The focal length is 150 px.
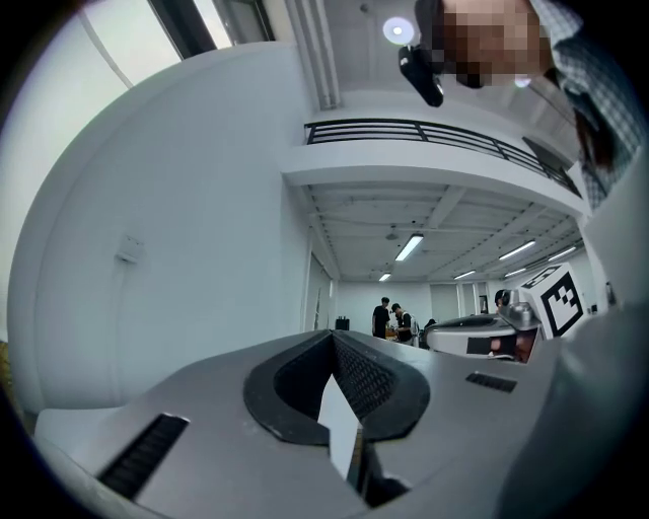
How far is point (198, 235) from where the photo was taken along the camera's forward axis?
0.58 m

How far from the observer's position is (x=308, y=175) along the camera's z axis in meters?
1.39

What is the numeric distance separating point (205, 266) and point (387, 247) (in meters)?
3.47

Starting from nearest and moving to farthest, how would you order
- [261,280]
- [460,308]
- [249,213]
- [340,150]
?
1. [249,213]
2. [261,280]
3. [340,150]
4. [460,308]

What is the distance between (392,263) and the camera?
14.295 feet

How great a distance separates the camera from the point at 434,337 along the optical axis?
0.15 m

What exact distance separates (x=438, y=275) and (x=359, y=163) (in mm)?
5841

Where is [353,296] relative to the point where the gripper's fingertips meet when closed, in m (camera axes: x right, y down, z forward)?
(0.983, 1.420, 5.704)

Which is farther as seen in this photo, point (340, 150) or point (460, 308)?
point (460, 308)

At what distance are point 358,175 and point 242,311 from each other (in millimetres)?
1486

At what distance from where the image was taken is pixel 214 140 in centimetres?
56.7

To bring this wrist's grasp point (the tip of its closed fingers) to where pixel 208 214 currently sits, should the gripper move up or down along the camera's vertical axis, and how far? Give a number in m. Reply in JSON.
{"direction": "up", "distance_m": 0.272}

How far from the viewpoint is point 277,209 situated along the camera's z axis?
1.35m

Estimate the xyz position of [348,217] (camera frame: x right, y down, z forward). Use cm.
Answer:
(33.7, -68.6, 246.9)

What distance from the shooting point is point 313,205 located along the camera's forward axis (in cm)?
213.1

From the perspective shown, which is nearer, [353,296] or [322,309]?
[322,309]

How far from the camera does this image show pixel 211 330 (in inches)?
24.66

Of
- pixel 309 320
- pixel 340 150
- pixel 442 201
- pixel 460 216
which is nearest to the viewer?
pixel 340 150

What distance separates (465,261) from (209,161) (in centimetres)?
574.8

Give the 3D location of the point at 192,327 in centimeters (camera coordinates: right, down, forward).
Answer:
(-61.1, 31.2, 52.1)

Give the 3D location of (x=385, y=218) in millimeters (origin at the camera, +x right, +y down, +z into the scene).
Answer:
(955, -667, 2394)

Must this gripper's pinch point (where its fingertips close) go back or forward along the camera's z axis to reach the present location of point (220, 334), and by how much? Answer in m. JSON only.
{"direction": "forward", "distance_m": 0.574}

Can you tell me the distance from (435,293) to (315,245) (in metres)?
5.61

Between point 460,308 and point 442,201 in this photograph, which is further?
point 460,308

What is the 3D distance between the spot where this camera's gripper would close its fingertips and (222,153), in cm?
101.6

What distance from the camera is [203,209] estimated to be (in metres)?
0.59

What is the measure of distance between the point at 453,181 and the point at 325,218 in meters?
1.90
